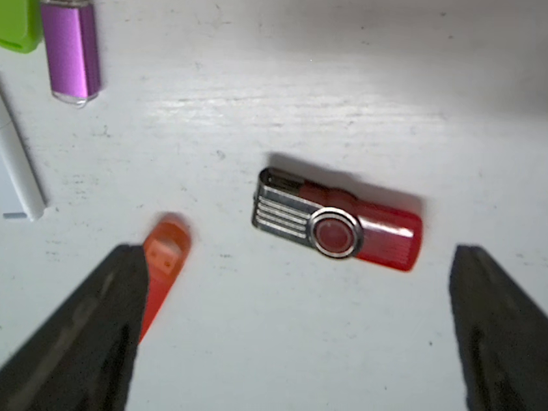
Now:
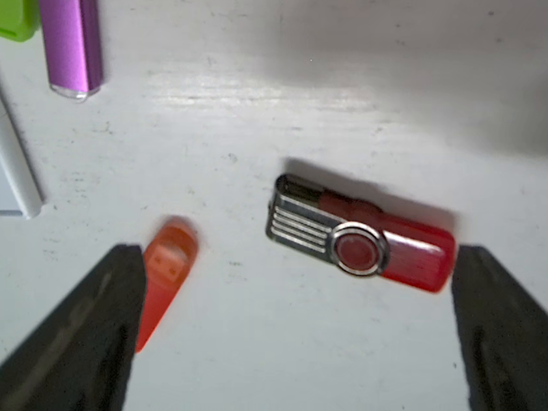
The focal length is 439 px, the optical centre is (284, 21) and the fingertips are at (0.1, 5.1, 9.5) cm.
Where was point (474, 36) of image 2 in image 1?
[433, 33]
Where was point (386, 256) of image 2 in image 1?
[360, 238]
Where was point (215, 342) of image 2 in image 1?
[208, 334]
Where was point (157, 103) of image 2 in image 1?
[150, 106]
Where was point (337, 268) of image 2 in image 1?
[317, 252]
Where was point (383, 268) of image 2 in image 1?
[358, 249]
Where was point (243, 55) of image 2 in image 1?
[227, 59]
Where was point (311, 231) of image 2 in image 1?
[292, 218]
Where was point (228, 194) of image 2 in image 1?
[217, 189]
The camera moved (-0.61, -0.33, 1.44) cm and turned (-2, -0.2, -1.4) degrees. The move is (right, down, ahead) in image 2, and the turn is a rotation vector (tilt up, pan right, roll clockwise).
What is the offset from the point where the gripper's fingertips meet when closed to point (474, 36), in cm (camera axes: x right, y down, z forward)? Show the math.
In image 1: (433, 33)
Lens distortion: small
With the camera's turn undone = (433, 33) rotated by (2, 0.2, 1.4) degrees = (434, 21)
Shift in x = 434 - 474 = -40 px
Pixels from centre = 434 - 284 = 150 px
Depth = (focal length × move right - pixels from centre × move ahead) / shift = (439 × (-0.61) - 150 × 1.44) / (-40) = (-267.79 - 216) / (-40) = -483.79 / (-40) = 12.1 cm
Right of the camera = (x - centre x) × depth / focal length = (474 - 284) × 12.1 / 439 = 5.2 cm
Down from the camera = (y - centre y) × depth / focal length = (36 - 21) × 12.1 / 439 = 0.4 cm
From the fingertips = (right, down, depth) - fingertips = (5.2, 0.4, 12.1) - (0.1, 5.1, 9.5) = (5.1, -4.7, 2.6) cm
Is that point where the fingertips would close? no
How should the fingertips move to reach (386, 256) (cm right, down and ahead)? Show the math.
In image 1: (360, 238)
Lens distortion: small
With the camera's turn undone = (360, 238) rotated by (2, 0.2, 1.4) degrees = (355, 221)
Shift in y = 221 - 256 = -35 px
Pixels from centre = 221 - 21 = 200 px
Depth = (focal length × move down - pixels from centre × move ahead) / shift = (439 × (-0.33) - 200 × 1.44) / (-35) = (-144.87 - 288) / (-35) = -432.87 / (-35) = 12.4 cm
Right of the camera ≈ 2.9 cm
Down from the camera ≈ 6.2 cm
From the fingertips = (right, down, depth) - fingertips = (2.9, 6.2, 12.4) - (0.1, 5.1, 9.5) = (2.8, 1.1, 2.9) cm
Is that point where the fingertips would close? no
